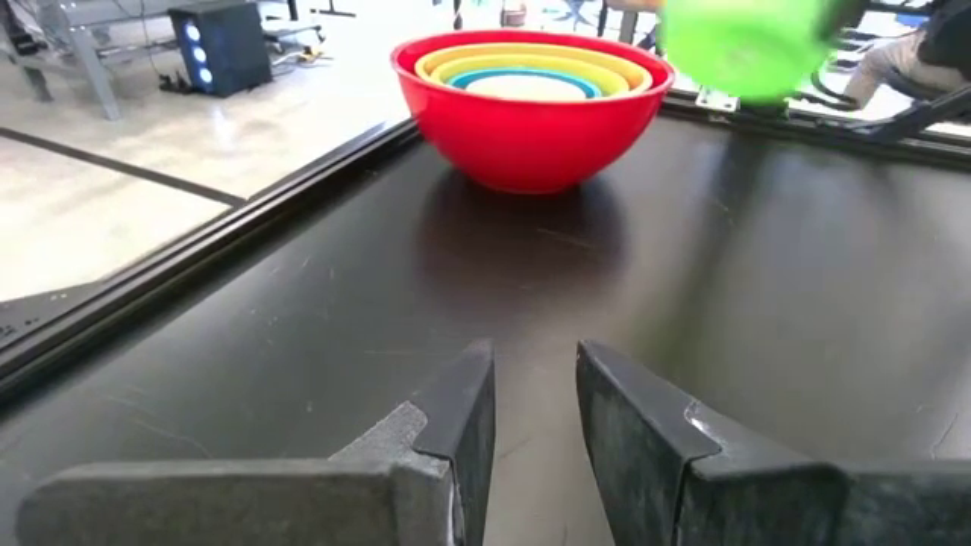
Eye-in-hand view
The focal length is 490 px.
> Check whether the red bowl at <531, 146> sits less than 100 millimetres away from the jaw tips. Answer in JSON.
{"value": false}
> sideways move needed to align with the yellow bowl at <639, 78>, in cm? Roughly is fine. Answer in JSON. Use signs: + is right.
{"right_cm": 13}
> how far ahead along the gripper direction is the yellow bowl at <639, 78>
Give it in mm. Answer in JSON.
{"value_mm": 411}
